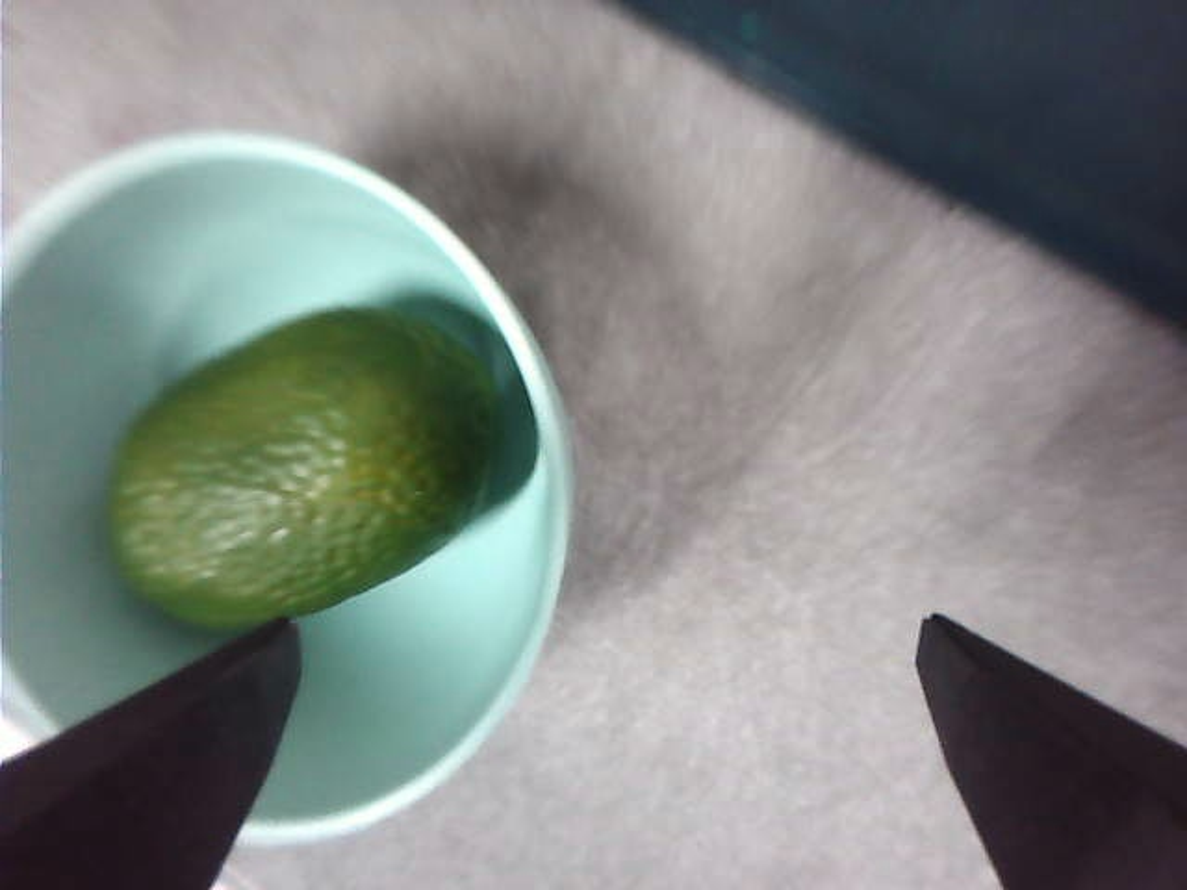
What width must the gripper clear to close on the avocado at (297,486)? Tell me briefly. Roughly 5 centimeters.
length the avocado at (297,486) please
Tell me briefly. 7 centimeters.
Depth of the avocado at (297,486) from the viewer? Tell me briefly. Estimated at 14 centimeters.
